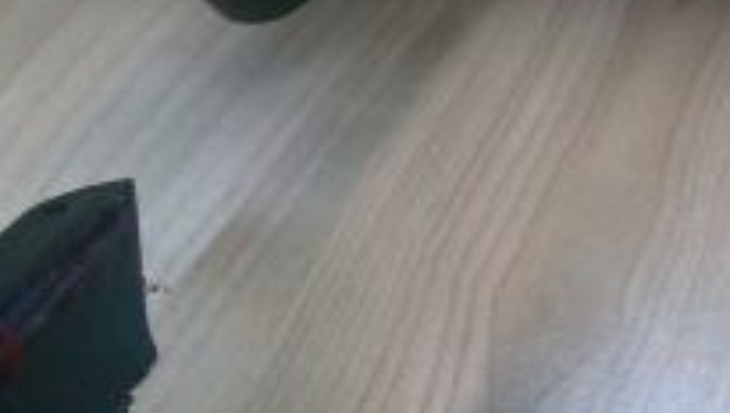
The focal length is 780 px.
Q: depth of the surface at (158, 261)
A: Depth: 0.139m.
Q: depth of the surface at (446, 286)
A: Depth: 0.144m.
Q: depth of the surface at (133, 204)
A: Depth: 0.092m.
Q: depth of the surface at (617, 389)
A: Depth: 0.137m.
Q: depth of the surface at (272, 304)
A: Depth: 0.137m.
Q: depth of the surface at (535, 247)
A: Depth: 0.151m.
